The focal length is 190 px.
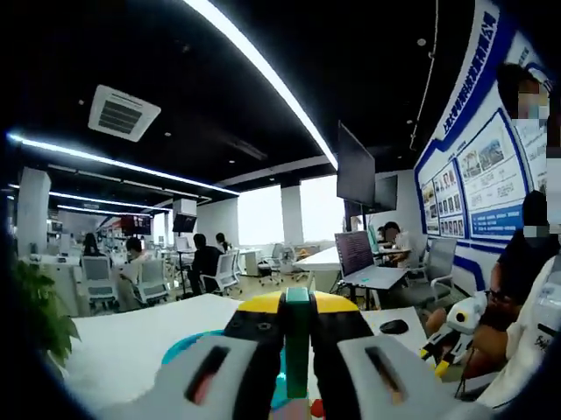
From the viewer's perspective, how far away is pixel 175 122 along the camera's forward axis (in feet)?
7.077

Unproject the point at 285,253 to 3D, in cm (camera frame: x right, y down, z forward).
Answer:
(-20.2, 106.2, 465.0)

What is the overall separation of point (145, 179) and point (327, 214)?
5181 mm

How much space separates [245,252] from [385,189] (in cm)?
377.5

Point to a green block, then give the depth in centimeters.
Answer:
[297,350], 9.8 centimeters

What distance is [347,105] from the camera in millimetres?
2318

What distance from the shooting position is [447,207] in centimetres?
211.2

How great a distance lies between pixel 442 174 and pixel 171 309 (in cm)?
350.0

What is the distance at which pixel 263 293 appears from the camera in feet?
10.678

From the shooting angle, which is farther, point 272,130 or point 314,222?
point 314,222

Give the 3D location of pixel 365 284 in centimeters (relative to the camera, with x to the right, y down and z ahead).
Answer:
(33.3, 33.3, 74.9)

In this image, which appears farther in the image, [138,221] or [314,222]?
[314,222]

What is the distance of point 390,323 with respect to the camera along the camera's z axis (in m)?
0.476

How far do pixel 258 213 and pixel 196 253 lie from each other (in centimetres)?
314.0

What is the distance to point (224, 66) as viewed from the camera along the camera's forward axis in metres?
1.421

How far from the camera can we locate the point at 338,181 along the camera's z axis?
727 mm

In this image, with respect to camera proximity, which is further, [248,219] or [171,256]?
[248,219]

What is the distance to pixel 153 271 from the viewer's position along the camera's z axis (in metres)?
1.745
